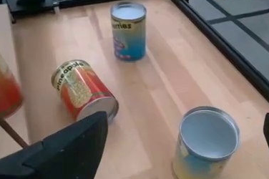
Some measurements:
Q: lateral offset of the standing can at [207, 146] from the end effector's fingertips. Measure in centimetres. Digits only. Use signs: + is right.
+3.5
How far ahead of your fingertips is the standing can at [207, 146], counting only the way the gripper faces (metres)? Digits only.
0.114
